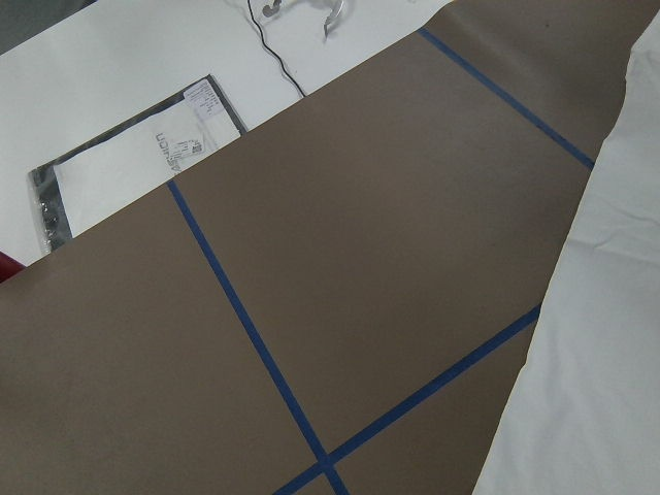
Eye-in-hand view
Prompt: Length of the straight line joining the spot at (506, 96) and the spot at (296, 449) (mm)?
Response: 467 millimeters

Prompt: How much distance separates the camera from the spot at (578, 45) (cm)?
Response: 60.0 centimeters

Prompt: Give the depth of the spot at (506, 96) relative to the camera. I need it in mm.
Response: 584 millimeters

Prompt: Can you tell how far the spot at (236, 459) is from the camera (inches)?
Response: 17.6 inches

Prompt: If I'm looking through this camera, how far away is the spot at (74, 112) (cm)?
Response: 89.8 centimeters

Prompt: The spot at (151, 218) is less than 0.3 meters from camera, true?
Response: no

